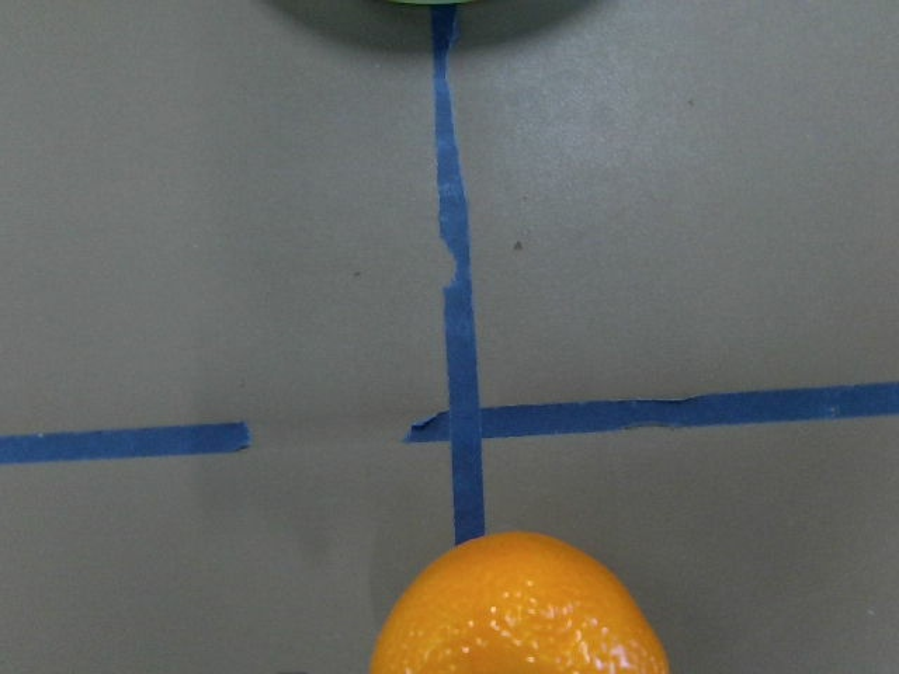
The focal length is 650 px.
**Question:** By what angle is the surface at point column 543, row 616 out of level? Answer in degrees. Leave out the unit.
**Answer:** 23

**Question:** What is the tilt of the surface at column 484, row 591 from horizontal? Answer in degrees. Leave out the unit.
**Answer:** 45

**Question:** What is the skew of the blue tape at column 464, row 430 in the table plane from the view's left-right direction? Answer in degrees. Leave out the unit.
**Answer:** 87

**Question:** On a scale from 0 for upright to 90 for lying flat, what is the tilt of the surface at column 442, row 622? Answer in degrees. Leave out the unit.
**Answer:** 56

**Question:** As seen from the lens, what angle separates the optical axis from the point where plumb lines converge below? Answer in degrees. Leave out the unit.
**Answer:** 9

